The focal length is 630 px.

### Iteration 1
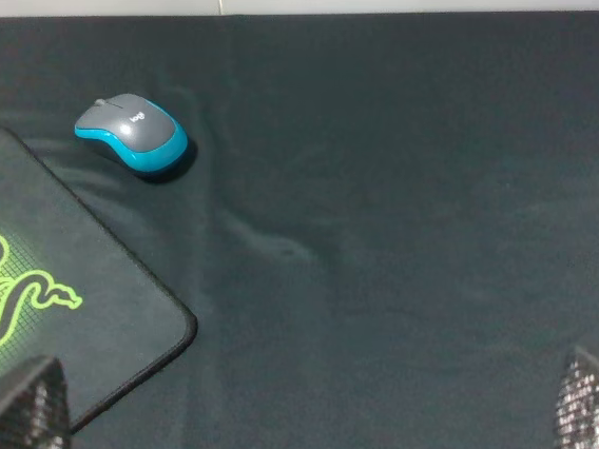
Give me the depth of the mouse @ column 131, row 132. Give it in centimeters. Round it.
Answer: 46

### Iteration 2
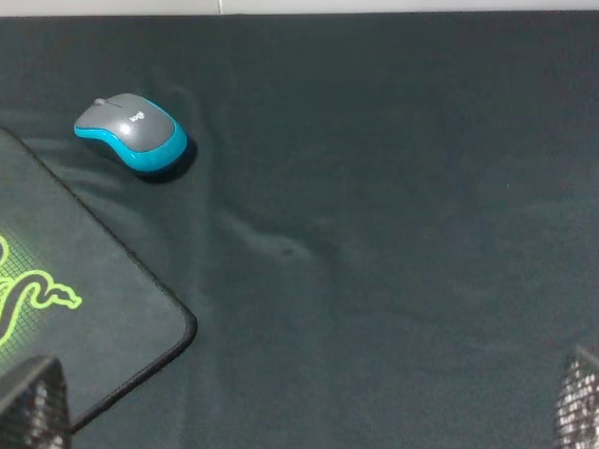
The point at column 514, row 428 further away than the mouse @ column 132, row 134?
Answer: No
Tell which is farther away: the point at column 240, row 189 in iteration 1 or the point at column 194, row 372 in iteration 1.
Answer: point at column 240, row 189 in iteration 1
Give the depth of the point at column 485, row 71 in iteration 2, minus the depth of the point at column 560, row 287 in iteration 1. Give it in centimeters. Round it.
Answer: 15
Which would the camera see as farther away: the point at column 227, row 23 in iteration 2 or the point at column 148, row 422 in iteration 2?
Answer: point at column 227, row 23 in iteration 2
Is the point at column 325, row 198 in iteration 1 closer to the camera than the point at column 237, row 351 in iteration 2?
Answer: No
